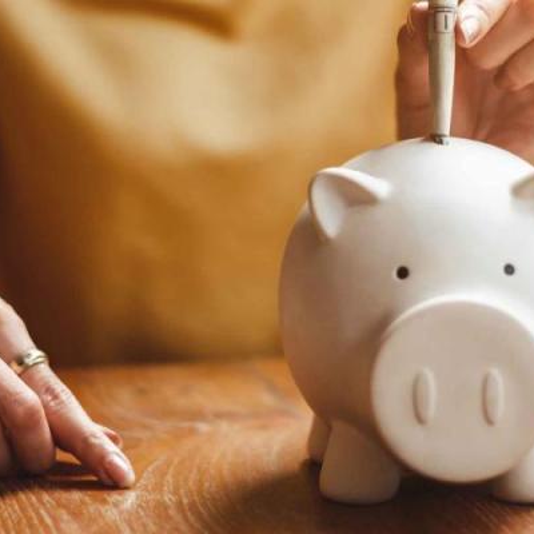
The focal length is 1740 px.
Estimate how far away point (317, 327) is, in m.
0.717
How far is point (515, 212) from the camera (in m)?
0.709
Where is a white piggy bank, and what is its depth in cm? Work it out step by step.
Location: (439, 318)
Endpoints: (434, 478), (450, 139)
Span in pixels = sqrt((450 - 434)^2 + (478 - 139)^2) = 339 px
Physical span ≈ 13.8 cm
Depth = focal length * physical span / span in pixels = 1740 * 13.8 / 339 = 70.8 cm
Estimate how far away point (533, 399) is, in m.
0.697
